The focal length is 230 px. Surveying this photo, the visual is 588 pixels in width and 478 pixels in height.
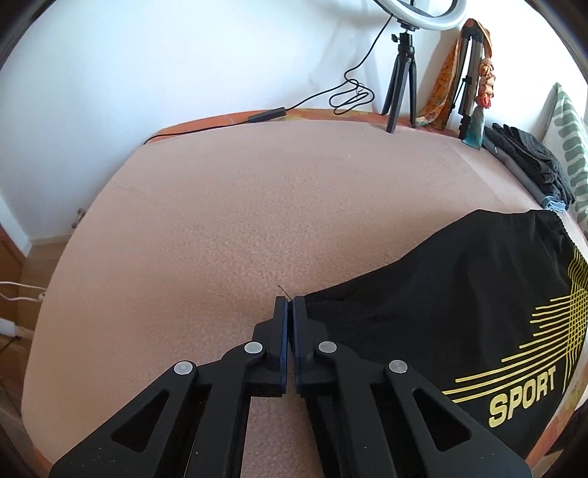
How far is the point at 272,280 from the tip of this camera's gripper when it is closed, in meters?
0.03

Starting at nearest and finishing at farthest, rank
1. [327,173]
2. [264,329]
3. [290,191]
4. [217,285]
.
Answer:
[264,329]
[217,285]
[290,191]
[327,173]

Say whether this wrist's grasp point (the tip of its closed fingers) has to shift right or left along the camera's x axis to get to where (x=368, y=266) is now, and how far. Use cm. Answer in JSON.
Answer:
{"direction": "right", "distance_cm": 5.8}

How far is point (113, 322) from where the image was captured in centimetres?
12.9

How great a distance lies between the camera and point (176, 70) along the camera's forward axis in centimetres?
31.4

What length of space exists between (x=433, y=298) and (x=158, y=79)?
22.28 inches

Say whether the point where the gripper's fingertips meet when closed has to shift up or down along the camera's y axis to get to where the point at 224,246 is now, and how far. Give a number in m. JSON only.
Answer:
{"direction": "up", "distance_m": 0.032}

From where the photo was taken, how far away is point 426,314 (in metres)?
0.12

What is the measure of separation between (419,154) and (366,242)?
22.3 cm

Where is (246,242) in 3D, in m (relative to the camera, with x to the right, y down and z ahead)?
(-0.034, -0.001, 0.176)

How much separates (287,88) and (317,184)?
0.30m

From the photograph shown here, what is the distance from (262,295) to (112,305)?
0.13 m

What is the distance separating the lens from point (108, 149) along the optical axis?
1.357 feet

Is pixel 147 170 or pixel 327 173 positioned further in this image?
pixel 147 170

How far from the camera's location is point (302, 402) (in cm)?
10.1

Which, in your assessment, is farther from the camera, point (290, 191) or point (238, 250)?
point (290, 191)

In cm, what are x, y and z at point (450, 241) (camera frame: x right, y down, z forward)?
(13.4, -0.2, 15.5)

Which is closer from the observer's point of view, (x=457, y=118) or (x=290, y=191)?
(x=290, y=191)

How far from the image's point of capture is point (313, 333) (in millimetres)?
86

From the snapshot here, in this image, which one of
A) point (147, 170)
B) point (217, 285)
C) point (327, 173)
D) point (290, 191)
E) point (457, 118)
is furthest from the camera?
point (457, 118)

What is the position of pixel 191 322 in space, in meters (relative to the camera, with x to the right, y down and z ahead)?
(-0.065, 0.052, 0.133)

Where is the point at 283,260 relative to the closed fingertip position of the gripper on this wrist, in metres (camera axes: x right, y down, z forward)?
(-0.004, -0.023, 0.033)

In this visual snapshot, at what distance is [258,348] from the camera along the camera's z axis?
0.07m

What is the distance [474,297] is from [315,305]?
12.4 centimetres

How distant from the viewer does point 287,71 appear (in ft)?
1.16

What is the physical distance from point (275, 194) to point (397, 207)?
4.75 inches

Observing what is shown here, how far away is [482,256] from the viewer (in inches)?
5.65
